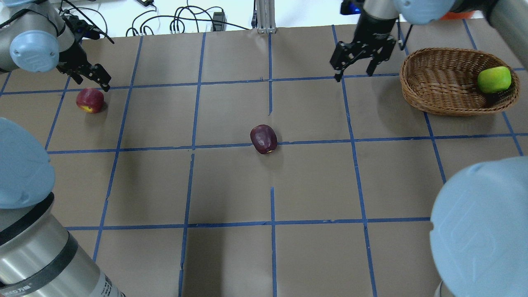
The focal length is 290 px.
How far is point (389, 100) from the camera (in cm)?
92.1
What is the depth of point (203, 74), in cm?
100.7
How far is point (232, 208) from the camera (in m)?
0.807
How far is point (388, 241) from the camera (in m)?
0.749
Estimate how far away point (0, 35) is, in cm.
54.7
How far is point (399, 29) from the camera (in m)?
1.043
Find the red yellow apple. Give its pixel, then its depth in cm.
(90, 100), 91.1 cm
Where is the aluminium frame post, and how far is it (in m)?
(265, 9), 0.974 m
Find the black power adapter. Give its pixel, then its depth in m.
(217, 26), 1.169 m
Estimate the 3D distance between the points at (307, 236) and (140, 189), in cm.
50.0
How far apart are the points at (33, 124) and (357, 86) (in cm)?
108.8
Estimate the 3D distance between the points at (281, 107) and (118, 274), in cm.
66.1
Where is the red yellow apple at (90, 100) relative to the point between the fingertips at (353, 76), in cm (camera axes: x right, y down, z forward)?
-77.8, 3.3, 17.6
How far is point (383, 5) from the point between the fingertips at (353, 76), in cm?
20.4
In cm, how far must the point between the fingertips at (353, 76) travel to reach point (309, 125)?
21.8
